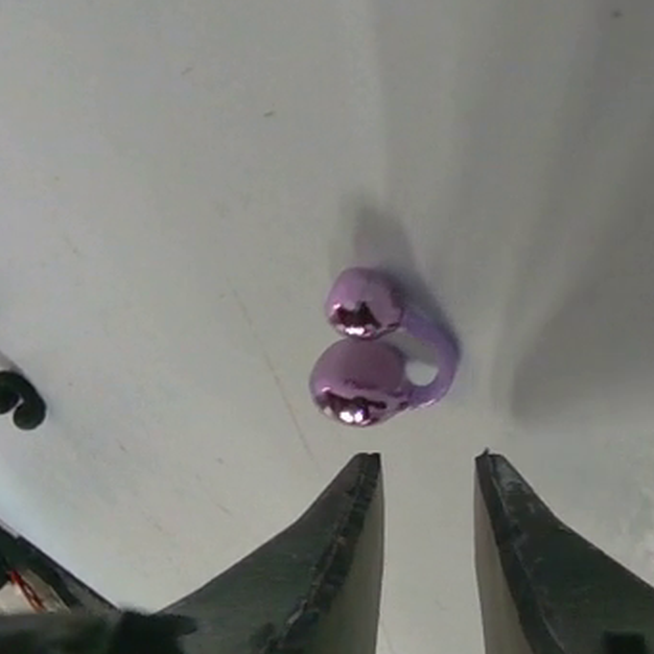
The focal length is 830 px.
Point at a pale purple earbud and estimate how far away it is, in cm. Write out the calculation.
Position in the image: (361, 386)
Endpoints: (372, 424), (400, 290)
Span in pixels = sqrt((400 - 372)^2 + (424 - 290)^2) = 137 px
Physical span: about 2.5 cm
Depth = focal length * physical span / span in pixels = 830 * 2.5 / 137 = 15.1 cm
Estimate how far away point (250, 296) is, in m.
0.178
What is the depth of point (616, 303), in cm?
11.7
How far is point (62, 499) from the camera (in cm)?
42.4
